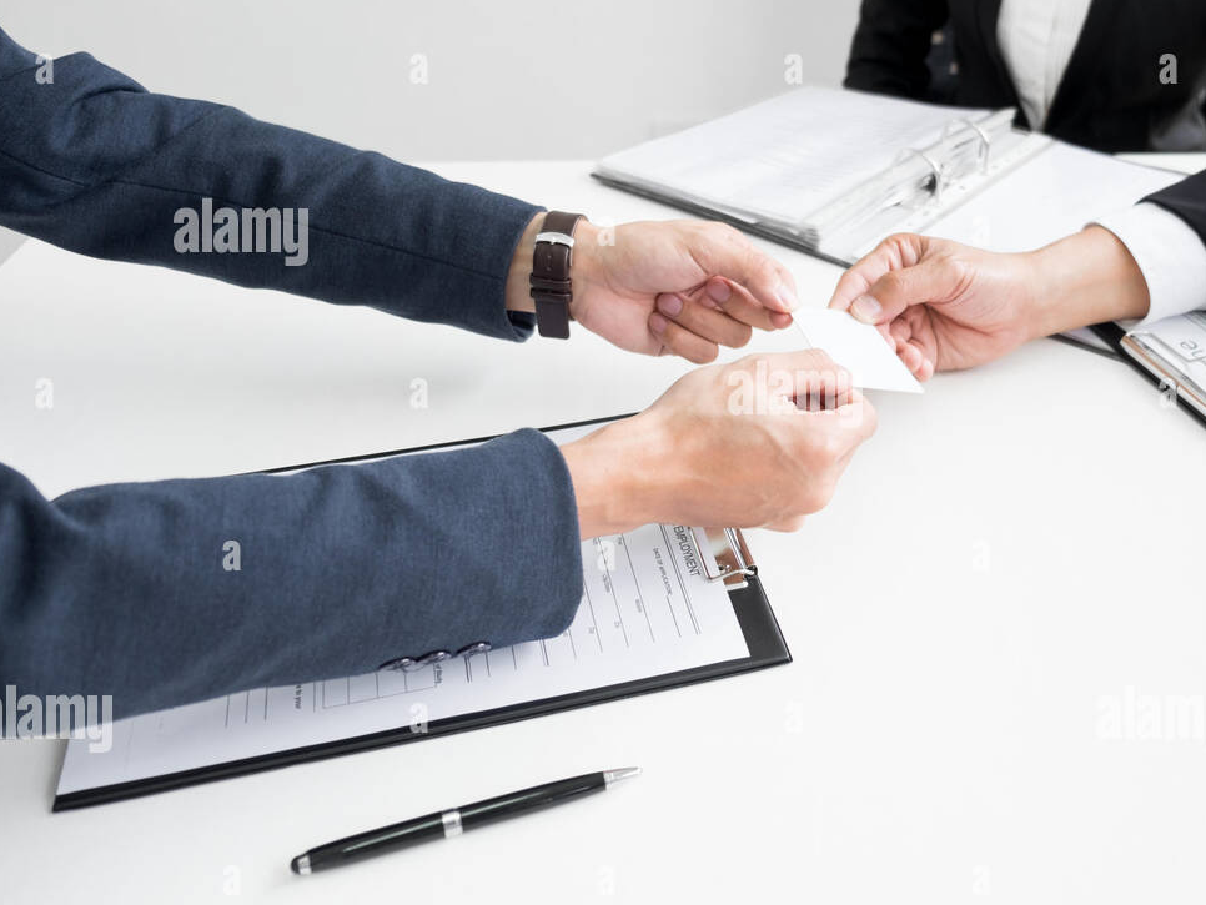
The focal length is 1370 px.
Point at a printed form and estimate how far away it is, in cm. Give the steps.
Position in the image: (593, 652)
Edges: (58, 784), (724, 589)
Size in the image = sqrt((724 - 58)**2 + (784 - 589)**2) = 694 px
True size ~ 26.8 cm
Distance = focal length * true size / size in the image = 1370 * 26.8 / 694 = 52.9 cm
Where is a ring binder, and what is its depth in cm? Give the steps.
Position in the image: (827, 165)
Edges: (596, 179), (1050, 146)
Size in the image = sqrt((1050 - 596)**2 + (179 - 146)**2) = 455 px
True size ~ 30.4 cm
Distance = focal length * true size / size in the image = 1370 * 30.4 / 455 = 91.5 cm
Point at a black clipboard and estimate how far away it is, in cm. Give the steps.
Position in the image: (728, 573)
Edges: (53, 800), (767, 592)
Size in the image = sqrt((767 - 53)**2 + (800 - 592)**2) = 744 px
True size ~ 29.5 cm
Distance = focal length * true size / size in the image = 1370 * 29.5 / 744 = 54.3 cm
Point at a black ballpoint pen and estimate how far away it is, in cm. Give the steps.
Position in the image: (455, 819)
Edges: (290, 865), (639, 770)
Size in the image = sqrt((639 - 290)**2 + (865 - 770)**2) = 362 px
True size ~ 12.4 cm
Distance = focal length * true size / size in the image = 1370 * 12.4 / 362 = 46.9 cm
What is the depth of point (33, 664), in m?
0.457
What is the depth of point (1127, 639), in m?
0.551
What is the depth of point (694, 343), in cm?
72.0
